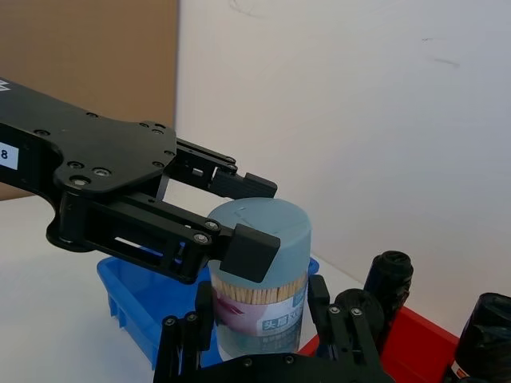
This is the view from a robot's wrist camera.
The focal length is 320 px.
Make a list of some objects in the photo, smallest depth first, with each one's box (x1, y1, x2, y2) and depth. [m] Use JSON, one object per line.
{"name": "black bottle", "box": [444, 293, 511, 383], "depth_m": 0.257}
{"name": "black bottle", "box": [363, 251, 414, 353], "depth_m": 0.300}
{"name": "red plastic bin", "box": [300, 307, 458, 383], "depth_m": 0.369}
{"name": "blue plastic basket", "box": [97, 258, 221, 369], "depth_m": 0.428}

